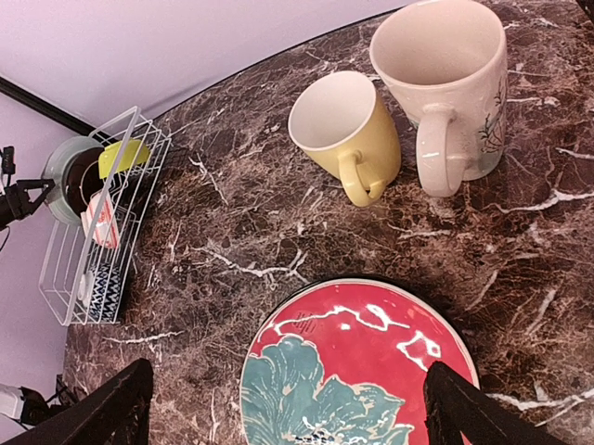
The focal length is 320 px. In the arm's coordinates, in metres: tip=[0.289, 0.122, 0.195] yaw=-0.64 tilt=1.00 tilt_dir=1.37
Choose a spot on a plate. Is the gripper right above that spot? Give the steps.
Plate: pixel (339, 361)
Going straight down, the gripper lands at: (408, 361)
Gap right in the image ≈ -0.061 m
Gap up in the image ≈ 0.003 m
Image right, in the arm's axes = (cos(yaw), sin(yaw)) = (cos(-0.64), sin(-0.64)) = (0.802, -0.597)
Image up, in the arm's axes = (-sin(yaw), cos(yaw)) = (0.597, 0.802)
Move = gap right * image right + gap up * image up = -0.061 * (0.802, -0.597) + 0.003 * (0.597, 0.802) = (-0.047, 0.039) m
Goal = tip + move = (0.289, 0.122) + (-0.047, 0.039) = (0.242, 0.161) m
Distance to move = sqrt((-0.047)^2 + 0.039^2) = 0.061 m
Lined up (within 0.02 m)? 0.061 >= 0.02, so no
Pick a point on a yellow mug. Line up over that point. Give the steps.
Yellow mug: pixel (341, 122)
Going straight down, the gripper lands at: (408, 361)
Gap right in the image ≈ -0.022 m
Gap up in the image ≈ 0.205 m
Image right, in the arm's axes = (cos(yaw), sin(yaw)) = (cos(-0.64), sin(-0.64)) = (0.802, -0.597)
Image up, in the arm's axes = (-sin(yaw), cos(yaw)) = (0.597, 0.802)
Move = gap right * image right + gap up * image up = -0.022 * (0.802, -0.597) + 0.205 * (0.597, 0.802) = (0.105, 0.178) m
Goal = tip + move = (0.289, 0.122) + (0.105, 0.178) = (0.394, 0.300) m
Distance to move = sqrt(0.105^2 + 0.178^2) = 0.207 m
Lined up before moving (within 0.02 m)? 0.207 >= 0.02, so no
